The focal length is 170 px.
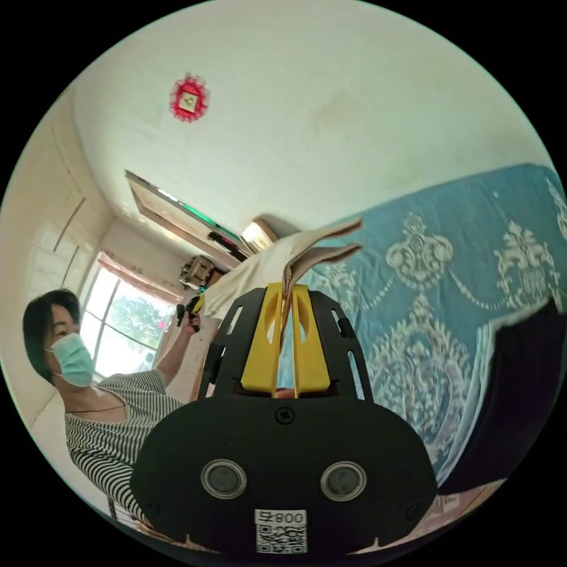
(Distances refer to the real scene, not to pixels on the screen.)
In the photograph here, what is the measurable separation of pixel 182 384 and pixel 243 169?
4.411 m

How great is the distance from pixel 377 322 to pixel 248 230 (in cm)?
109.8

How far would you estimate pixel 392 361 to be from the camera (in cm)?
37.0

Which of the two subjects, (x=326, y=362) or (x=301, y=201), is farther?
(x=301, y=201)

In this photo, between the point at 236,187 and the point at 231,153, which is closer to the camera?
the point at 231,153

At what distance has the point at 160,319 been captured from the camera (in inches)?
119.46

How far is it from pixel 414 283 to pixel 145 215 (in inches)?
110.17

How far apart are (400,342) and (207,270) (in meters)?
2.727

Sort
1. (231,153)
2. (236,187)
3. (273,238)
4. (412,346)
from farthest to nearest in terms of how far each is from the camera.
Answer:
(273,238), (236,187), (231,153), (412,346)

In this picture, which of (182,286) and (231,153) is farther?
(182,286)

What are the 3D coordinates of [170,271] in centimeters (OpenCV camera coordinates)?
(-229.3, -36.6, 287.3)

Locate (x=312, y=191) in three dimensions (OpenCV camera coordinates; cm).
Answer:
(13.7, -49.6, 74.6)

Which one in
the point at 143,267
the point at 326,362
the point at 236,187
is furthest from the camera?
the point at 143,267

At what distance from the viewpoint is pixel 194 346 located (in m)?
3.314

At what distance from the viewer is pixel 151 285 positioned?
8.828 feet

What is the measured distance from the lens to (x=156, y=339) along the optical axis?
2988 mm

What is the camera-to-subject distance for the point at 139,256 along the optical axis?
8.277 feet

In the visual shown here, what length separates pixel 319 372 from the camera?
6.4 cm

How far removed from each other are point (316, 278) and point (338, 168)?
0.516 metres

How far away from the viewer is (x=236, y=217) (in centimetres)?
120.3

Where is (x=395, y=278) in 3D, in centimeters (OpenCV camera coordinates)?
(35.6, -3.8, 46.5)

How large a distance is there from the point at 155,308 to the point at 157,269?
0.872m

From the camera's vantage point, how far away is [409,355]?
339 millimetres
